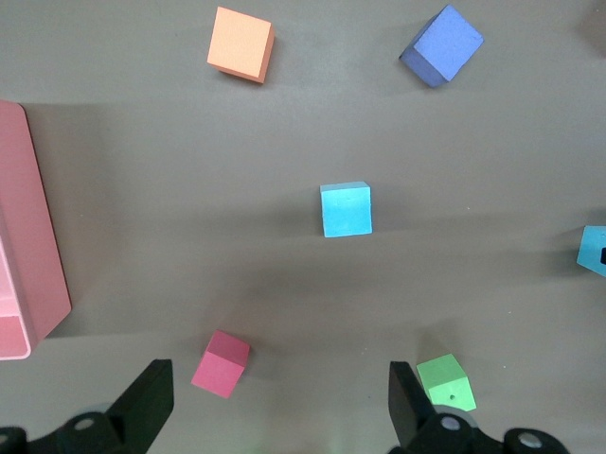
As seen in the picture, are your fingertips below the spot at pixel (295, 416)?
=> No.
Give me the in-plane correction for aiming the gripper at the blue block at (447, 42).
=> Shift it 17.0 centimeters to the right and 25.3 centimeters up.
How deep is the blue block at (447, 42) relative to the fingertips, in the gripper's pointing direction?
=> The blue block at (447, 42): 27.1 centimeters.
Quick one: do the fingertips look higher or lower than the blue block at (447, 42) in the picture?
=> The fingertips are lower in the picture.
